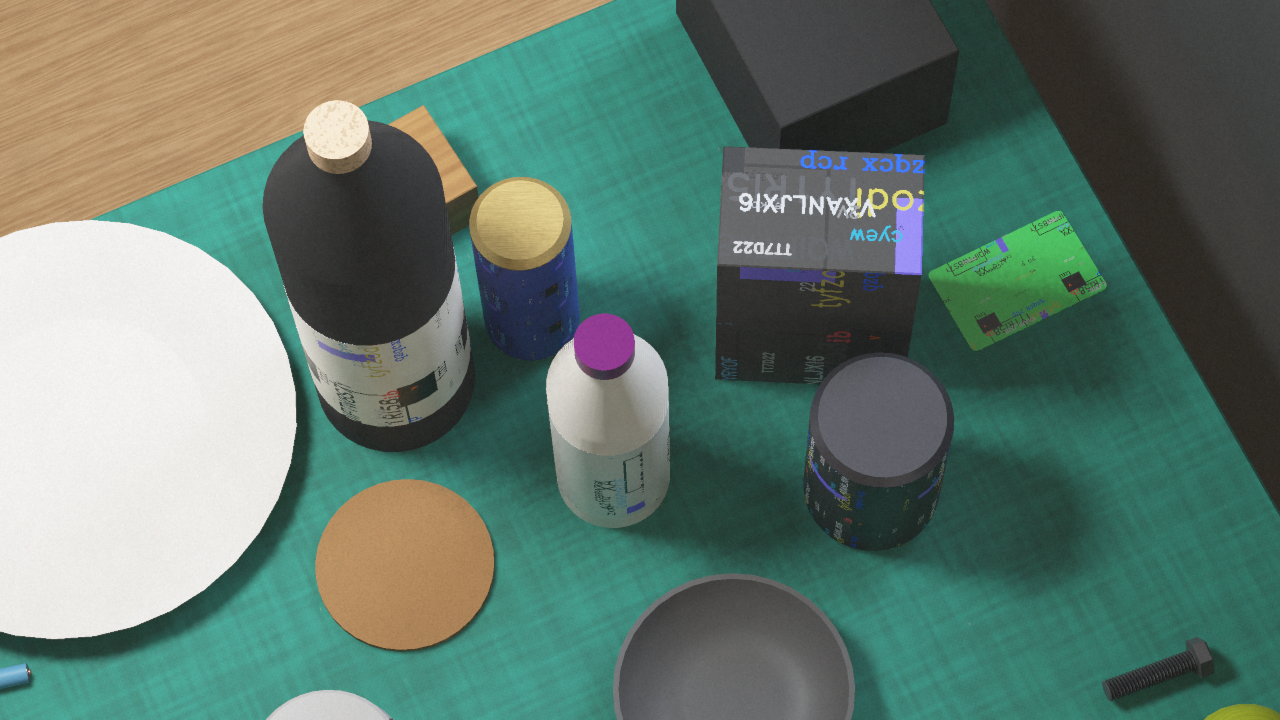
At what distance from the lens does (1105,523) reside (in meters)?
1.690

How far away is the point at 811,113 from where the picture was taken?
1684mm

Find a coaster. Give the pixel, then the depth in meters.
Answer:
[405, 565], 1.684 meters

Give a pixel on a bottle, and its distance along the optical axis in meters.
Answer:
[609, 423], 1.561 meters

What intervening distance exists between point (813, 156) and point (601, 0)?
1.273m

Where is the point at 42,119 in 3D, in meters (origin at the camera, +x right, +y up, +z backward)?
(-0.537, 0.216, -2.811)

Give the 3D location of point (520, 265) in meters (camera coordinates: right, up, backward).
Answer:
(-0.062, 0.049, -1.609)

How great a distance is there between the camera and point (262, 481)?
1687 mm

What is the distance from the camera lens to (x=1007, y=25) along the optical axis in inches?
80.70

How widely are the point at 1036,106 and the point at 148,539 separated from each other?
1.826 ft

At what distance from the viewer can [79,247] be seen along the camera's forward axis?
1.742 metres

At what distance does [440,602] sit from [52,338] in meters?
0.268

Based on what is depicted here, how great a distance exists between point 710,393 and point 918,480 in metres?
0.172

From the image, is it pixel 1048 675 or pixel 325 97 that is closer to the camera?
pixel 1048 675

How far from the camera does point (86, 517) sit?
1697 millimetres

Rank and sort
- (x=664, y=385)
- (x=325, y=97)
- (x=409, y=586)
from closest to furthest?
(x=664, y=385)
(x=409, y=586)
(x=325, y=97)

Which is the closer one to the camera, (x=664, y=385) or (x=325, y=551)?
(x=664, y=385)

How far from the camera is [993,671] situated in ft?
5.448

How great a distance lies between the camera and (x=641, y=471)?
162.4 centimetres
